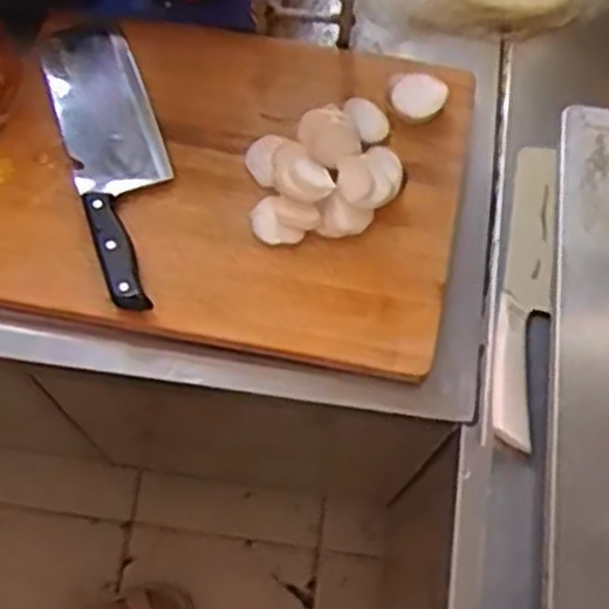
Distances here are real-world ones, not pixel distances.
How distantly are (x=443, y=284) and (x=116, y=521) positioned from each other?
2.905 feet

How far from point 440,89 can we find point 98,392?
78.8 centimetres

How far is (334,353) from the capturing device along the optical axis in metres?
0.67

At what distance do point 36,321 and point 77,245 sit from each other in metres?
0.07

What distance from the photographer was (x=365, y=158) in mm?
694

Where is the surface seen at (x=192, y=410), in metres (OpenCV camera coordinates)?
(-0.168, 0.159, 1.338)

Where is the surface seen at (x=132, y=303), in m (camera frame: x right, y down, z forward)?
(-0.129, -0.001, 0.667)

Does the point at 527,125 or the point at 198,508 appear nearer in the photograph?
the point at 527,125

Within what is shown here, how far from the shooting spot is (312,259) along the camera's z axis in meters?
0.69

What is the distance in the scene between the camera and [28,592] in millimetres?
1359

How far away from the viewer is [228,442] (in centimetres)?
135.8

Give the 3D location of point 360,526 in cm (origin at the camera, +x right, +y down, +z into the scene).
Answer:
(8.4, 33.3, 134.6)

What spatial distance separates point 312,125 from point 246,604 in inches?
35.47

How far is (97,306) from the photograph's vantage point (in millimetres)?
673

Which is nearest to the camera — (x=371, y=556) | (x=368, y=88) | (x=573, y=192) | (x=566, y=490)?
(x=566, y=490)

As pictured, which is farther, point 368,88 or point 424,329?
point 368,88

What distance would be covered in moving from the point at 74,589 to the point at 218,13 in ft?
3.13

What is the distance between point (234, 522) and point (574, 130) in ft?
3.03

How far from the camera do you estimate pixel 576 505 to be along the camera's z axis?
0.56 meters

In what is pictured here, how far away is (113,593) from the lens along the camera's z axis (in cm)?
136.2

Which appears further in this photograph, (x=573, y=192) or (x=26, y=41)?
(x=26, y=41)

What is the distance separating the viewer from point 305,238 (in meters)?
0.69

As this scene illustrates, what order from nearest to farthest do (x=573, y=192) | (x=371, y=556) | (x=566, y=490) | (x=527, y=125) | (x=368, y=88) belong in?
(x=566, y=490)
(x=573, y=192)
(x=368, y=88)
(x=527, y=125)
(x=371, y=556)
